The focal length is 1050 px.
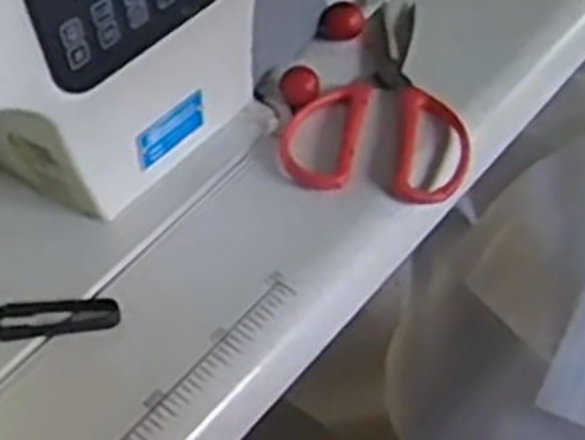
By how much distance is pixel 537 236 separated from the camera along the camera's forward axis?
90.1 cm

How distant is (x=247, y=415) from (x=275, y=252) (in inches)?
4.04

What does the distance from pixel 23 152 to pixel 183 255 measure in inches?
4.47

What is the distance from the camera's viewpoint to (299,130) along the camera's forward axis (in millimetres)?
681

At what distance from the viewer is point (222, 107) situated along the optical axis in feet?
2.253

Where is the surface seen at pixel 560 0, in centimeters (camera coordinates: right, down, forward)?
(19.5, -15.9, 77.7)

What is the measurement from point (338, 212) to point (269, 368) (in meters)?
0.114

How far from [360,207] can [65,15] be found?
0.719 feet

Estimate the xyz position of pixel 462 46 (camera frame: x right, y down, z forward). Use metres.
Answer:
(0.136, -0.139, 0.852)

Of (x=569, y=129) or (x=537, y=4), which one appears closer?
(x=537, y=4)

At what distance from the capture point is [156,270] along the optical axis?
0.614 metres

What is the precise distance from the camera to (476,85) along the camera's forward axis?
2.838ft

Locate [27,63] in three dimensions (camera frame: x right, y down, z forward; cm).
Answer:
(-13.1, -7.7, 51.9)

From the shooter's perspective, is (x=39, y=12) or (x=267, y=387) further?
(x=267, y=387)

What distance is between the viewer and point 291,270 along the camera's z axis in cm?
61.4

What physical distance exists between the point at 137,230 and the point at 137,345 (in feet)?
0.285

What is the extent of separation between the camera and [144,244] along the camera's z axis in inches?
24.71

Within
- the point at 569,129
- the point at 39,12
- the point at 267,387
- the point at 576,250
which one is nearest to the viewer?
the point at 39,12

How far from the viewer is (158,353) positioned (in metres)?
0.575

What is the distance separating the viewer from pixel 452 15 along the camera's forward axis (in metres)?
0.839

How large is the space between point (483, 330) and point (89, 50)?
503mm

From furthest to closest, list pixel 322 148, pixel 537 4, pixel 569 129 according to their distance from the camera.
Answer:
pixel 569 129 → pixel 537 4 → pixel 322 148
